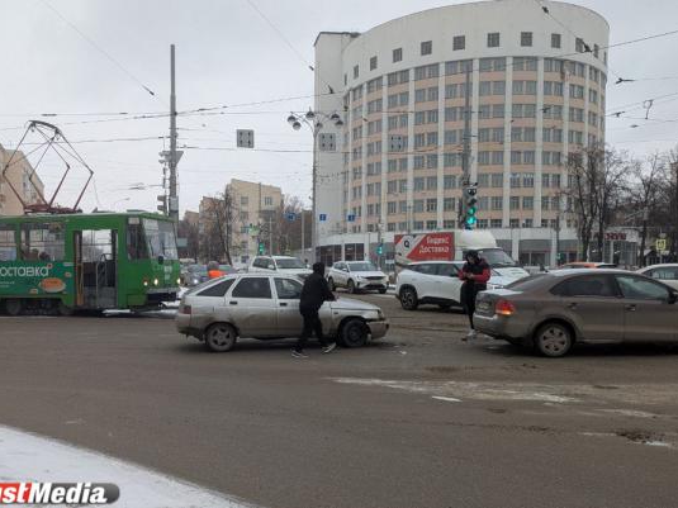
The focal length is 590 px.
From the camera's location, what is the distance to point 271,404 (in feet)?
23.0

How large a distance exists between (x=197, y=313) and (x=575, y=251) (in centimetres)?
7696

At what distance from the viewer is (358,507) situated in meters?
4.13

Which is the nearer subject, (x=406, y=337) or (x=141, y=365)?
(x=141, y=365)

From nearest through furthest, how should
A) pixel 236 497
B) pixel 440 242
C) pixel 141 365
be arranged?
pixel 236 497 → pixel 141 365 → pixel 440 242

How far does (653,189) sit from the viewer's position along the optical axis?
44533 millimetres

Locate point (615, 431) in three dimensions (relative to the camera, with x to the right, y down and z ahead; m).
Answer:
(2.78, 1.79, 6.00)

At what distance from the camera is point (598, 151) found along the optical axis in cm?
4943

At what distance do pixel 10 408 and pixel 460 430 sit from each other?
505cm

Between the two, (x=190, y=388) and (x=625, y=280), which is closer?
(x=190, y=388)

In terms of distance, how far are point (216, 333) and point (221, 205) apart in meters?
61.1

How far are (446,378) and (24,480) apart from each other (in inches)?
229

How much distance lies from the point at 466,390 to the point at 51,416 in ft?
16.4

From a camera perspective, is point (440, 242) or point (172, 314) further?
point (440, 242)

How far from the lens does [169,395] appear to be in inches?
294

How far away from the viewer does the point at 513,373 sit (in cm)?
907

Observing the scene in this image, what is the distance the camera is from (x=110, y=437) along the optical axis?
564cm

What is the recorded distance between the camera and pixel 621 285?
34.6 feet

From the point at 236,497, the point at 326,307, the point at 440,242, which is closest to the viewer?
the point at 236,497

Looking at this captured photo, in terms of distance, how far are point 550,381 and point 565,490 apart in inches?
166

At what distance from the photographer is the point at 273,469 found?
484cm

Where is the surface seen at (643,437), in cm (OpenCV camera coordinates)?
(296, 179, 580)

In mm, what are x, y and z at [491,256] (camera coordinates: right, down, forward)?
(5186, 89, 20294)
